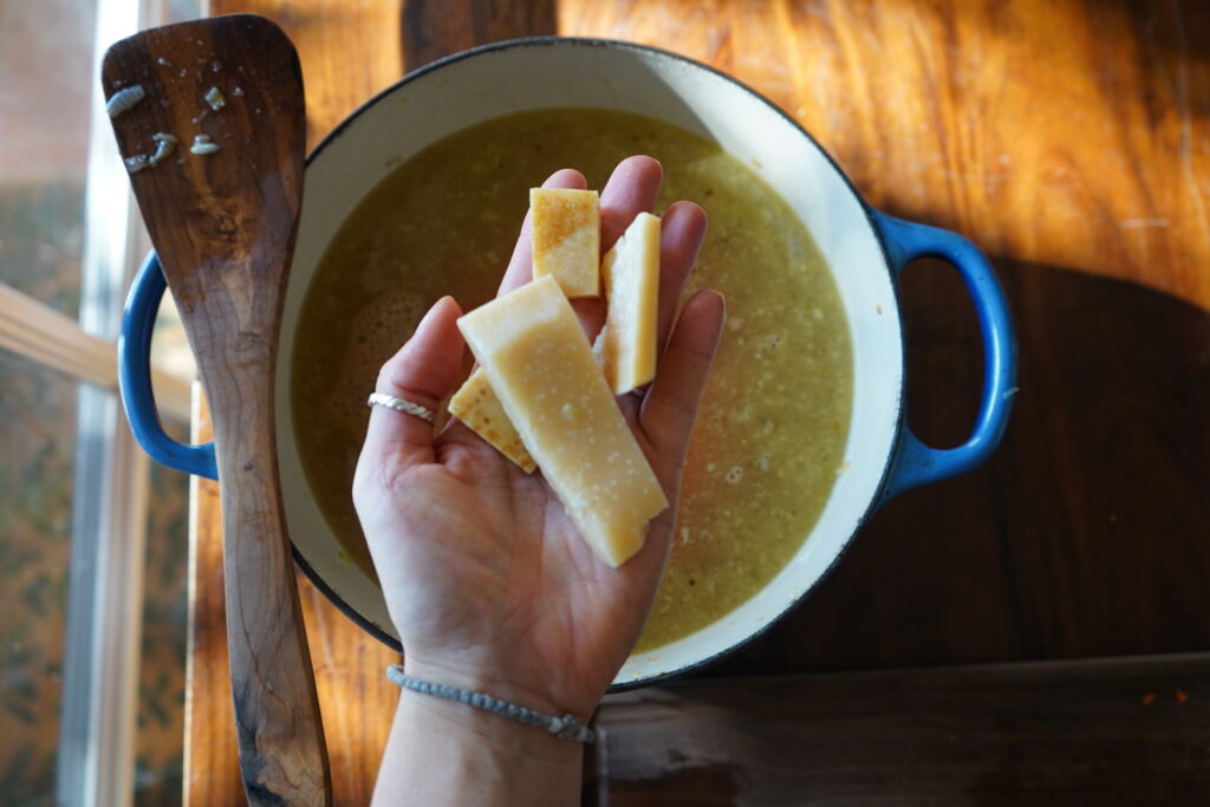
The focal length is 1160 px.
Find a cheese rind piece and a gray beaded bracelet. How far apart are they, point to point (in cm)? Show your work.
Cheese rind piece: at (566, 415), depth ≈ 39.2 cm
Gray beaded bracelet: at (495, 705), depth ≈ 37.3 cm
Gap in the image plane ≈ 9.6 cm
Depth gap = 39.2 - 37.3 = 1.9 cm
Distance = √(gap in the image plane² + depth gap²) = √(9.6² + 1.9²) = 9.8 cm
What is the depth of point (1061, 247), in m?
0.499
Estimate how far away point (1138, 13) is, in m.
0.517
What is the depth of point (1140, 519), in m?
0.482
